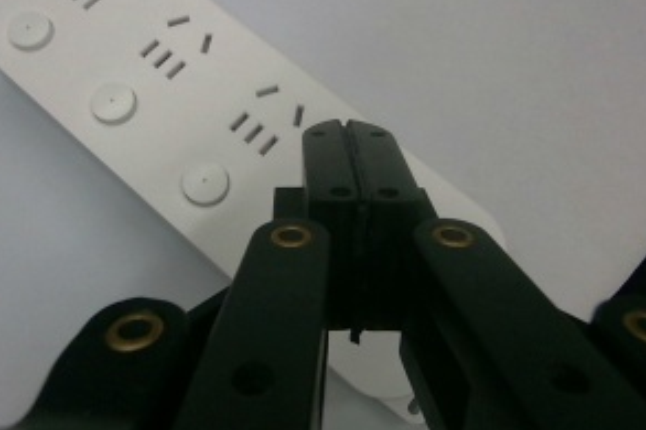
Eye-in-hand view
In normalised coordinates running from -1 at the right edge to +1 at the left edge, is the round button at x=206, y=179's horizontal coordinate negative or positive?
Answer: positive
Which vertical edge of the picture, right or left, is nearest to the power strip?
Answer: left
